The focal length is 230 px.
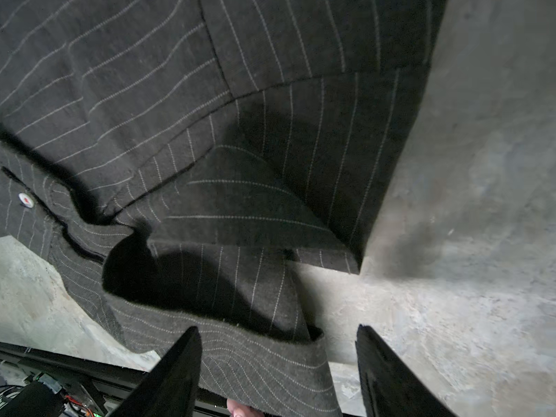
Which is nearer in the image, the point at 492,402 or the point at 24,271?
the point at 492,402

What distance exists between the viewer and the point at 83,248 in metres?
0.17

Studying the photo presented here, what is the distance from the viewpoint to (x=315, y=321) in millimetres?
139

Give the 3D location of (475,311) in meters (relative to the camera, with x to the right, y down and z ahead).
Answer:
(0.087, 0.043, 0.104)

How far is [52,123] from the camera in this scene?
0.14 metres

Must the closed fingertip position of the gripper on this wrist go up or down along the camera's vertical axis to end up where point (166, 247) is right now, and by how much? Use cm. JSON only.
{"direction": "up", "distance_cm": 3.0}

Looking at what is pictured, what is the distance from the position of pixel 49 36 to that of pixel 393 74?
162 mm

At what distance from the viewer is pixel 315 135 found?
0.291ft

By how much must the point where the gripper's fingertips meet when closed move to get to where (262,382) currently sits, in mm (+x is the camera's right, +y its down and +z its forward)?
(-7, 41, 37)

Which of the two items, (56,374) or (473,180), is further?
(56,374)

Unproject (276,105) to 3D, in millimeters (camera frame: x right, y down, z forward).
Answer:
(-1, -37, 89)

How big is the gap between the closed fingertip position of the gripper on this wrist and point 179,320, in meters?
0.05

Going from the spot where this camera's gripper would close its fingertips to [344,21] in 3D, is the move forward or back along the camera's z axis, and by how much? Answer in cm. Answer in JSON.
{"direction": "back", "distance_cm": 2.5}

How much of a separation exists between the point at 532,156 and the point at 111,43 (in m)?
0.17

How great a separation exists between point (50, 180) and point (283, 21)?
6.76 inches

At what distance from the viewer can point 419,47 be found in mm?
68

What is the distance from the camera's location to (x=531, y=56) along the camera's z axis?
0.07 meters

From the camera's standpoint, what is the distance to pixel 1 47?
12.9cm

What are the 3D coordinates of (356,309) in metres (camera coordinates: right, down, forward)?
(0.042, 0.050, 0.126)

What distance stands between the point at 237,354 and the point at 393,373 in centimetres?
9.0

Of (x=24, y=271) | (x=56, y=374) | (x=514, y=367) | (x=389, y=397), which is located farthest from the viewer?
(x=56, y=374)

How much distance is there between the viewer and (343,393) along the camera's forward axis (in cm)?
15.7

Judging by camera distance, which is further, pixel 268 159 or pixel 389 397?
pixel 268 159

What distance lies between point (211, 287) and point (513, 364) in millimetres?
146

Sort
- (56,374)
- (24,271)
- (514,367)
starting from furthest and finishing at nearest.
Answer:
(56,374)
(24,271)
(514,367)

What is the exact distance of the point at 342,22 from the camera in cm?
7.0

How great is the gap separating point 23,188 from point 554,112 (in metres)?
0.28
